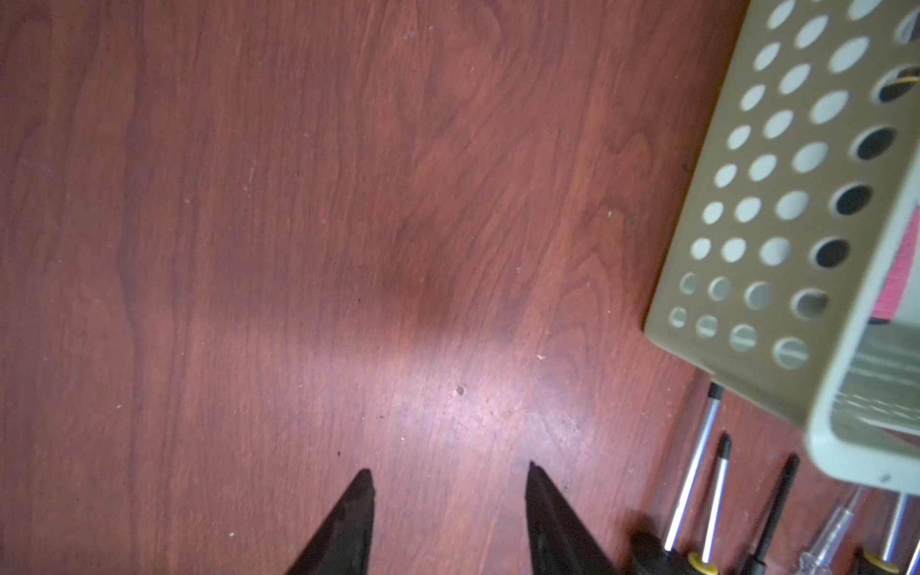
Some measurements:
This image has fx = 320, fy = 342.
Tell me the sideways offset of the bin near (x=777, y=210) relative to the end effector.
Right 4.4 inches

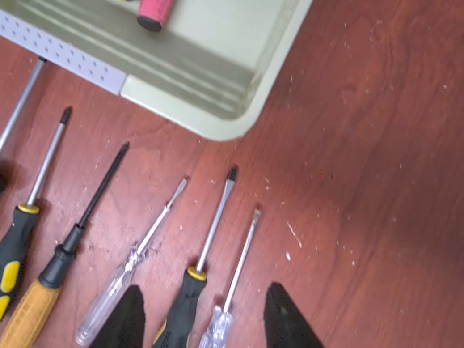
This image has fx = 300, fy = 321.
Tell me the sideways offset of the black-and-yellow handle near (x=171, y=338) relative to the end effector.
Left 1.0 inches

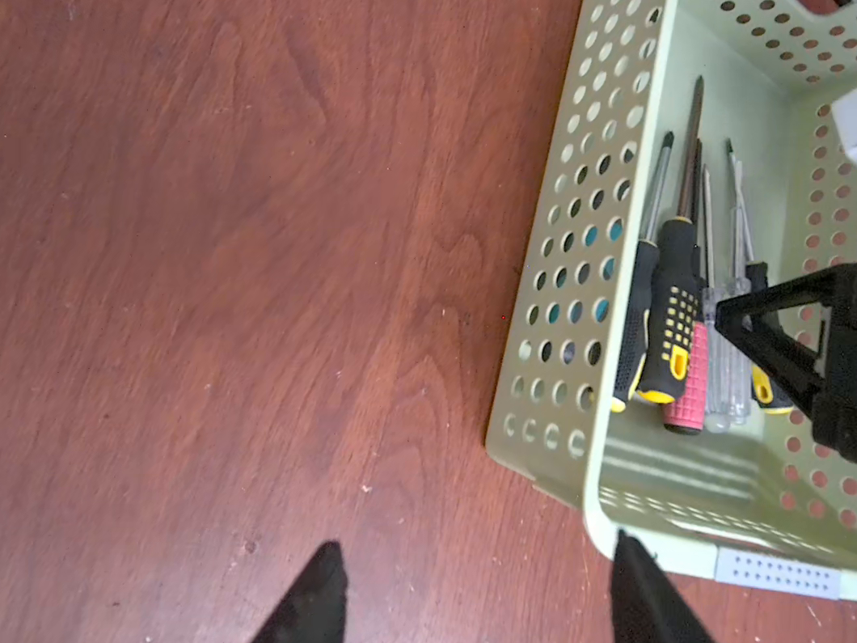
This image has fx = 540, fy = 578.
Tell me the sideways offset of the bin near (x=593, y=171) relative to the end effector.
Right 1.8 inches

